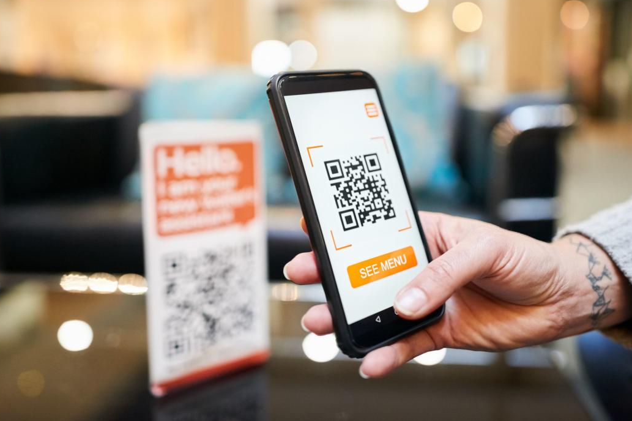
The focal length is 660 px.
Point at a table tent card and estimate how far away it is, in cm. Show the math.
Pixel: (204, 248)
Edges: (201, 120), (204, 379)
Apparent size = √((204 − 201)² + (379 − 120)²) = 259 px
Actual size ≈ 17.7 cm
Distance from the camera = focal length × actual size ÷ apparent size = 660 × 17.7 ÷ 259 = 45.1 cm
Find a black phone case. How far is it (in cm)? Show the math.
Pixel: (312, 212)
Edges: (298, 73), (369, 351)
Apparent size = √((369 − 298)² + (351 − 73)²) = 287 px
Actual size ≈ 14.5 cm
Distance from the camera = focal length × actual size ÷ apparent size = 660 × 14.5 ÷ 287 = 33.3 cm
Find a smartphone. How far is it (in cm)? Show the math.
Pixel: (353, 201)
Edges: (319, 73), (387, 344)
Apparent size = √((387 − 319)² + (344 − 73)²) = 279 px
Actual size ≈ 14.8 cm
Distance from the camera = focal length × actual size ÷ apparent size = 660 × 14.8 ÷ 279 = 35.0 cm
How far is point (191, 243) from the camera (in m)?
0.447
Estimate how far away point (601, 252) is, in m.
0.404
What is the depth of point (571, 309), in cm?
39.1
